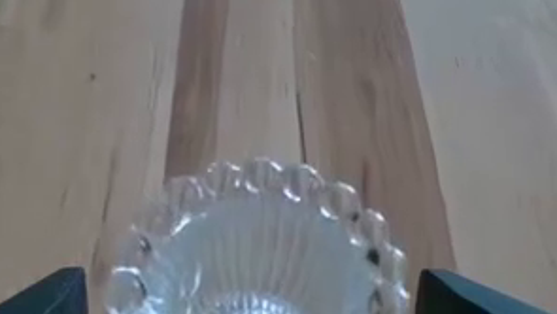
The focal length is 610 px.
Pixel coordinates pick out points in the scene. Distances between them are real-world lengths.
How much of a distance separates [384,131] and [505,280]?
6.3cm

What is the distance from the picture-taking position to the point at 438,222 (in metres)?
0.20

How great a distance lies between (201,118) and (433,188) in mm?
81

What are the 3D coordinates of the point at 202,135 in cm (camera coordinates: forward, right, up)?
(21.1, -2.6, 0.7)

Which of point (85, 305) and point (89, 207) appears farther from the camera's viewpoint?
point (89, 207)

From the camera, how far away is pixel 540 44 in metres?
0.25

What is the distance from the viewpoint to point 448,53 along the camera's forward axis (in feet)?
0.80

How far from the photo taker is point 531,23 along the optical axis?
25.8cm

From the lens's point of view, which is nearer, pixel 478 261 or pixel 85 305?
pixel 85 305

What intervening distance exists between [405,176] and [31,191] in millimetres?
122

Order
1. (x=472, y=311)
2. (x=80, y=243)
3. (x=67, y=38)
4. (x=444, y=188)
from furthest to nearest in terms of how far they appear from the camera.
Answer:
(x=67, y=38)
(x=444, y=188)
(x=80, y=243)
(x=472, y=311)

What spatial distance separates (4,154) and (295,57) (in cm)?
11.2

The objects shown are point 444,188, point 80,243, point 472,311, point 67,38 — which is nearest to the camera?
point 472,311

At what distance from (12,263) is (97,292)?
0.093 ft

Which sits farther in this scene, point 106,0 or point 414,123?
point 106,0

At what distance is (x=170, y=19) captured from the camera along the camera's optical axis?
0.25 m

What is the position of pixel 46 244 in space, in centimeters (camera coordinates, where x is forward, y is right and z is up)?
(18.0, -7.1, -2.7)

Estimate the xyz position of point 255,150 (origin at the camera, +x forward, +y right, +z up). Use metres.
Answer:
(0.208, -0.008, 0.002)

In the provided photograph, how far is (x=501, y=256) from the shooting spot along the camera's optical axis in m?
0.19

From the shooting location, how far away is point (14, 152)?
0.20 metres

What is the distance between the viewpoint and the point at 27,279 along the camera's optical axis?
0.17 metres

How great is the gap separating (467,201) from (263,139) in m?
0.07

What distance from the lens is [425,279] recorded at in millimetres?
108
